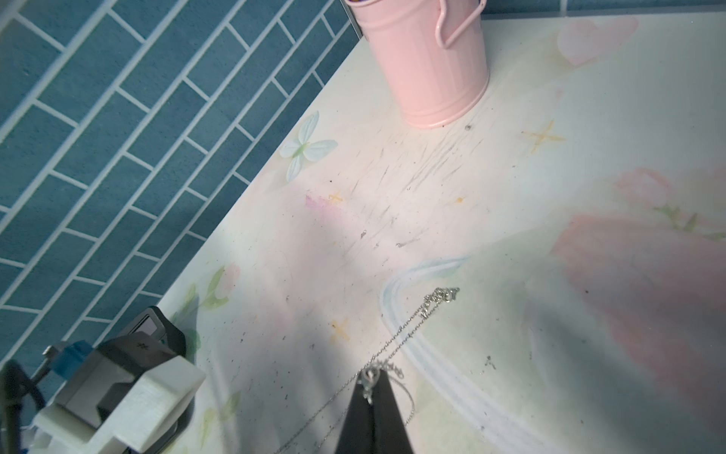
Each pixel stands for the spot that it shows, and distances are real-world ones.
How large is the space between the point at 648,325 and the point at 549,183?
9.5cm

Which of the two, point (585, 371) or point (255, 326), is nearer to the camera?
point (585, 371)

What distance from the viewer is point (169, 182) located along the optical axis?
0.39 m

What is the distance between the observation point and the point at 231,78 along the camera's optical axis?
37.7 centimetres

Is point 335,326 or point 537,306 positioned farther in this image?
point 335,326

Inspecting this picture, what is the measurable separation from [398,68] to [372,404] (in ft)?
0.73

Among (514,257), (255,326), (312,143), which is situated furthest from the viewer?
(312,143)

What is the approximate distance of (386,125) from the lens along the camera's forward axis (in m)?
0.30

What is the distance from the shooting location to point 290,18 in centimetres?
39.0

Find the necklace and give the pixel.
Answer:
(408, 334)

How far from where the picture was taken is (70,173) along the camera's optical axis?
0.32 metres

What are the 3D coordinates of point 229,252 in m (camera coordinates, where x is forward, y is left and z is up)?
(0.354, 0.190, -0.022)

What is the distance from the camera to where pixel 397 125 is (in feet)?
0.94

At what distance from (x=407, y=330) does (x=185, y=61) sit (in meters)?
0.42

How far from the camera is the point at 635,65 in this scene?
190 mm

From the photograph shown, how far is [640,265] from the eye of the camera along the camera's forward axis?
144 millimetres

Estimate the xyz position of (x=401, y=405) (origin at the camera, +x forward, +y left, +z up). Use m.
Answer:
(0.175, -0.024, -0.109)

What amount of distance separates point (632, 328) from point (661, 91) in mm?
155
